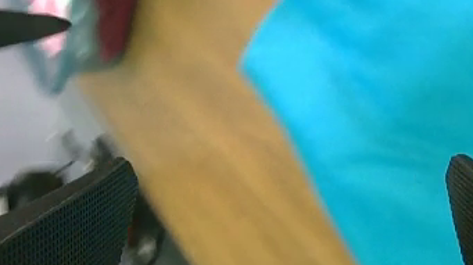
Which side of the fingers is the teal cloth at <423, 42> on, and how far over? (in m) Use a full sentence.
The TCP must translate sideways to align with the teal cloth at <423, 42>, by 0.072 meters to the right.

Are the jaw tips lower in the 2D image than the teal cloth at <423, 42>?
Yes.

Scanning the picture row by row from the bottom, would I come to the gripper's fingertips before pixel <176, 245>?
No.

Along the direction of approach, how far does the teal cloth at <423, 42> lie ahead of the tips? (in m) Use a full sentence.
Moving straight along its axis, the tool tip reaches the level of the teal cloth at <423, 42> after 0.145 meters.

